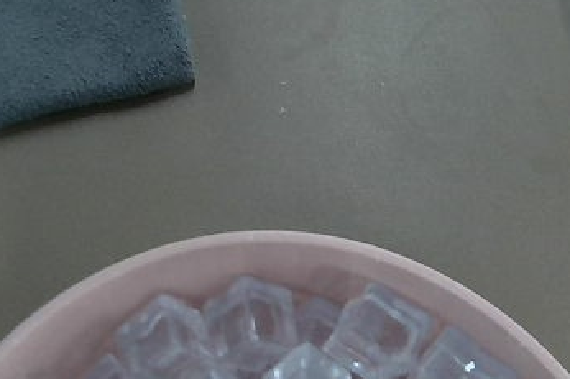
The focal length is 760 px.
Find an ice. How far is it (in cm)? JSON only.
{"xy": [378, 338], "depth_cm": 22.7}
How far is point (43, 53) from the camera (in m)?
0.334
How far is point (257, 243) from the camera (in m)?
0.217
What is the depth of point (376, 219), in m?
0.318
